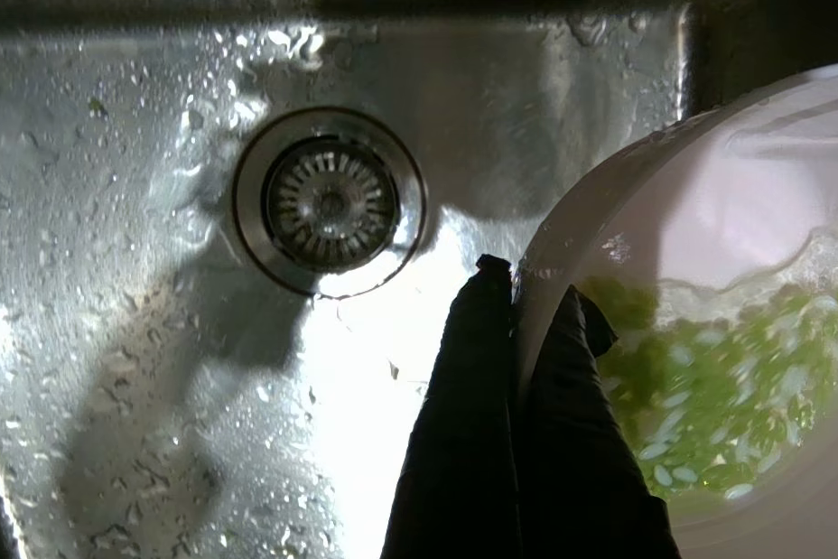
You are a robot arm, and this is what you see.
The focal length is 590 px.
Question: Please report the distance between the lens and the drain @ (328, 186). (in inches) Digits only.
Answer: 14.2

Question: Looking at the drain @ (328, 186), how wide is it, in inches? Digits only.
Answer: 4.5

